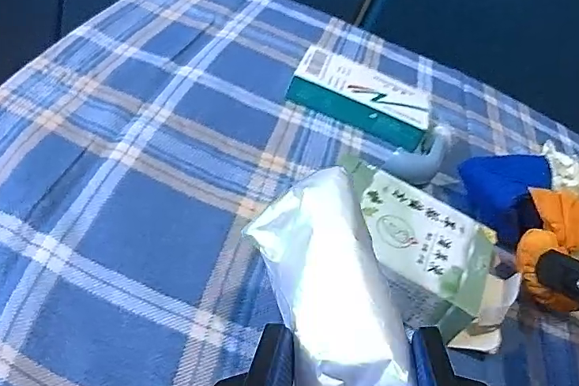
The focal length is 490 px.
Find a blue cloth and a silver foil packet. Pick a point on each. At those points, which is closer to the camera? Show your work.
Blue cloth: at (58, 279), depth ≈ 15.7 cm
Silver foil packet: at (312, 240), depth ≈ 12.9 cm
Depths: 12.9 < 15.7
Closer to the camera: silver foil packet
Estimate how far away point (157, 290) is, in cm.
17.4
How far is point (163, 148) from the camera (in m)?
0.225
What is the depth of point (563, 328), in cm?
25.5
